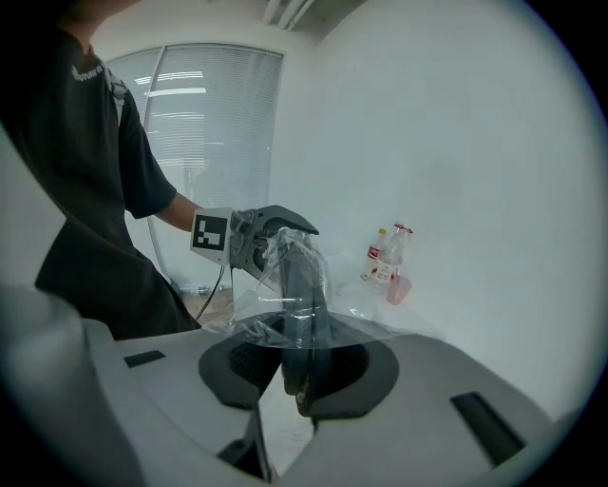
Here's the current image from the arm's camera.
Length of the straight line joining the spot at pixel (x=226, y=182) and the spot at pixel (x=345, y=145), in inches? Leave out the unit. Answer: 39.8
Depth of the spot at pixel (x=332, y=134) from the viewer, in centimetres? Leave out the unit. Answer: 70.9
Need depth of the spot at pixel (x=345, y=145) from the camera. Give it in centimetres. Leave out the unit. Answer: 65.6
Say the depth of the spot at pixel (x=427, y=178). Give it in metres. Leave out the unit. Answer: 0.362
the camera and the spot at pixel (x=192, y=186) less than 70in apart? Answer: Yep.
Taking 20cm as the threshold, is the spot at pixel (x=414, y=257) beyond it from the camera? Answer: Yep.
